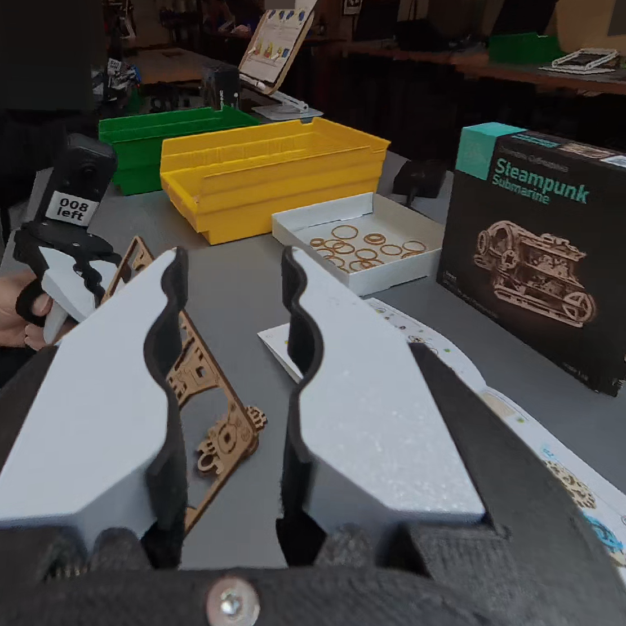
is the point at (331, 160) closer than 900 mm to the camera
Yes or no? yes
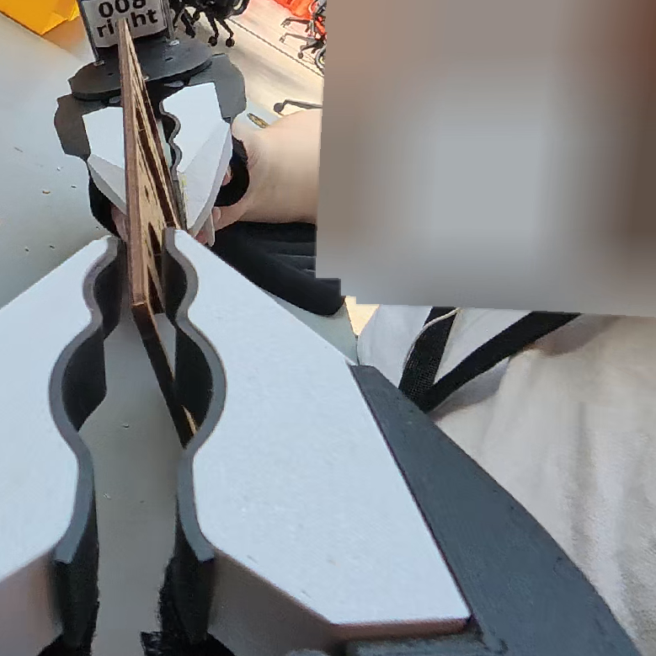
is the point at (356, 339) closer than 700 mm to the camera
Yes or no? yes
